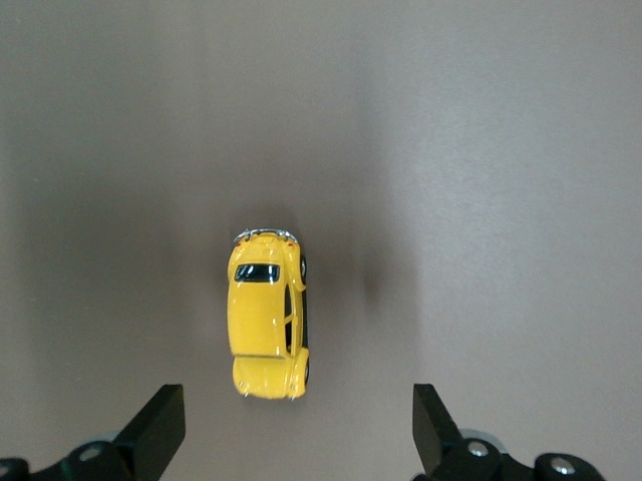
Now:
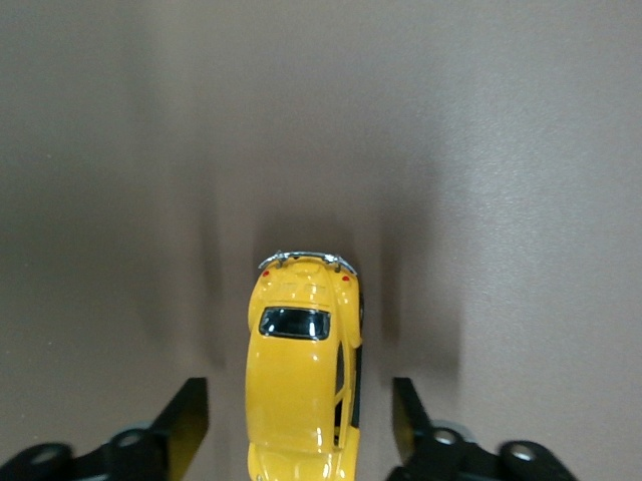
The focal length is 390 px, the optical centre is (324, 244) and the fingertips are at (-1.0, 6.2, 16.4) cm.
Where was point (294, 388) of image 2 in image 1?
[258, 314]
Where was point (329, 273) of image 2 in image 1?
[280, 241]
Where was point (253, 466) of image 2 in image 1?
[236, 375]
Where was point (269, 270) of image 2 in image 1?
[240, 242]
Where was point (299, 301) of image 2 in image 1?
[260, 259]
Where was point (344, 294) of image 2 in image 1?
[290, 254]
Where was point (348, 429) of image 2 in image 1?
[299, 347]
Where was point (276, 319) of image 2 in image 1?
[245, 271]
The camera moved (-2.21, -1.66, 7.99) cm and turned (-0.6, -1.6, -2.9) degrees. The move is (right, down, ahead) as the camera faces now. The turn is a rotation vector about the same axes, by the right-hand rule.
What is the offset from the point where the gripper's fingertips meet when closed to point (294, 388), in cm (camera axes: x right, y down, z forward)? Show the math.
In image 1: (258, 314)
Lens distortion: small
With the camera's turn undone = (258, 314) rotated by (0.6, 1.6, 2.9) degrees = (266, 306)
Parallax in y = 306 - 388 = -82 px
Pixels from centre = 306 - 244 = 62 px
Depth = (focal length × move down - pixels from centre × move ahead) / parallax = (390 × (-1.66) - 62 × 7.99) / (-82) = (-647.4 - 495.38) / (-82) = -1142.78 / (-82) = 13.9 cm
Right of the camera = (x - centre x) × depth / focal length = (294 - 324) × 13.9 / 390 = -1.1 cm
Down from the camera = (y - centre y) × depth / focal length = (388 - 244) × 13.9 / 390 = 5.1 cm
From the fingertips = (right, down, depth) - fingertips = (-1.1, 5.1, 13.9) - (-1.0, 6.2, 16.4) = (-0.1, -1.1, -2.5) cm
Between the fingers? maybe
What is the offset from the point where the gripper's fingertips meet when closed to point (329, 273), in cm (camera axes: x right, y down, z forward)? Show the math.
In image 1: (280, 241)
Lens distortion: small
With the camera's turn undone = (280, 241) rotated by (0.6, 1.6, 2.9) degrees = (291, 235)
Parallax in x = 291 - 329 = -38 px
Pixels from centre = 291 - 324 = -33 px
Depth = (focal length × move right - pixels from centre × move ahead) / parallax = (390 × (-2.21) - (-33) × 7.99) / (-38) = (-861.9 - (-263.67)) / (-38) = -598.23 / (-38) = 15.7 cm
Right of the camera = (x - centre x) × depth / focal length = (329 - 324) × 15.7 / 390 = 0.2 cm
Down from the camera = (y - centre y) × depth / focal length = (273 - 244) × 15.7 / 390 = 1.2 cm
From the fingertips = (right, down, depth) - fingertips = (0.2, 1.2, 15.7) - (-1.0, 6.2, 16.4) = (1.2, -5.0, -0.7) cm
Between the fingers? no
